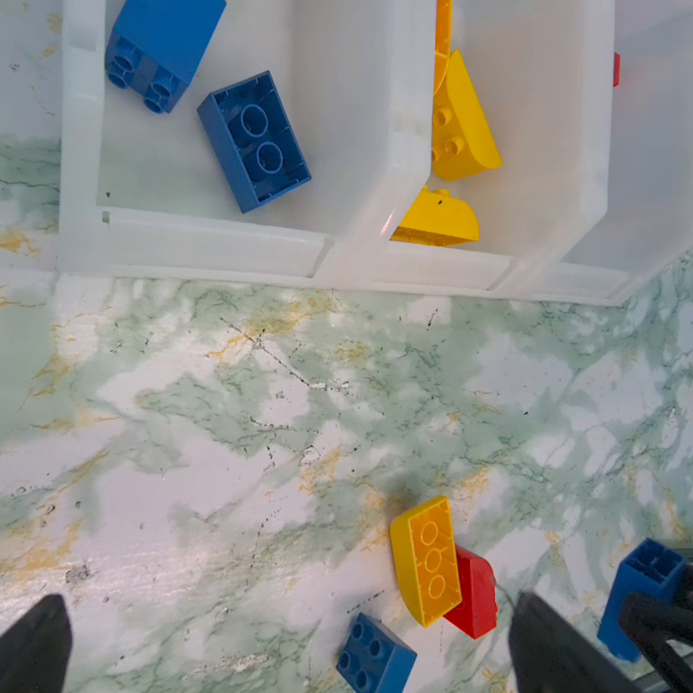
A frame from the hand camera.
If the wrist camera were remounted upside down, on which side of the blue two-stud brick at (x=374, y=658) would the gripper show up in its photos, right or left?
right

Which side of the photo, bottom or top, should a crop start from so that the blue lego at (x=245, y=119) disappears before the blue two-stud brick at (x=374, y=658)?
top

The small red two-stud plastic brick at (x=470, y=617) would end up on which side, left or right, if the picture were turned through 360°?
right

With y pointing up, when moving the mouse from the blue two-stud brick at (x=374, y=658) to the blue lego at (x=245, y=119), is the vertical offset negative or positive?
positive

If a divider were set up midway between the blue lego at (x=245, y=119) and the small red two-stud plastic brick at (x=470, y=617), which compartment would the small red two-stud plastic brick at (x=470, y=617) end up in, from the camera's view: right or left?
right

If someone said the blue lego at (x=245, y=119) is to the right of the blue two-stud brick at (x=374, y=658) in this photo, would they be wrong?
yes

